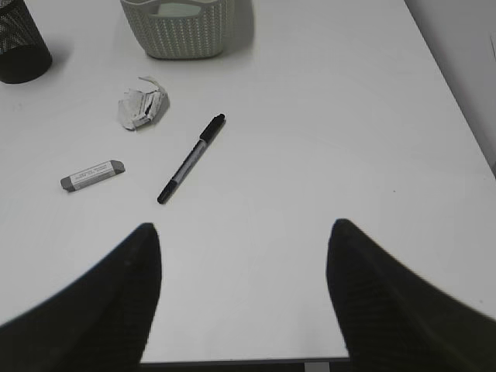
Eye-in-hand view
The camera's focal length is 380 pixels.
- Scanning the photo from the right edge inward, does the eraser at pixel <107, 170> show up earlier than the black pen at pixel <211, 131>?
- no
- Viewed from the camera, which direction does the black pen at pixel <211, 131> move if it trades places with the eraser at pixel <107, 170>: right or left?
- left
